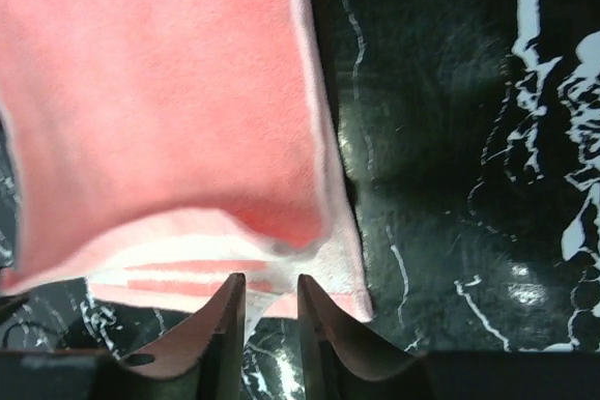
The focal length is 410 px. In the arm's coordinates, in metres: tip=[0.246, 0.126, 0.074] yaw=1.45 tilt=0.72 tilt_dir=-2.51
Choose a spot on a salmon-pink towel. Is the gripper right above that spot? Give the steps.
Salmon-pink towel: at (162, 101)
Where the gripper would land: (334, 232)
Gap right in the picture ~ -0.102 m
Gap up in the picture ~ 0.059 m
Picture right, in the arm's axes = (cos(yaw), sin(yaw)) = (cos(1.45), sin(1.45)) = (0.121, 0.993)
Picture up, in the arm's axes = (-sin(yaw), cos(yaw)) = (-0.993, 0.121)
Move = gap right * picture right + gap up * picture up = -0.102 * (0.121, 0.993) + 0.059 * (-0.993, 0.121) = (-0.071, -0.094) m
Goal = tip + move = (0.246, 0.126) + (-0.071, -0.094) = (0.175, 0.032) m
Length of the move = sqrt((-0.071)**2 + (-0.094)**2) = 0.118 m
Lined up (within 0.02 m)? 0.118 >= 0.02, so no
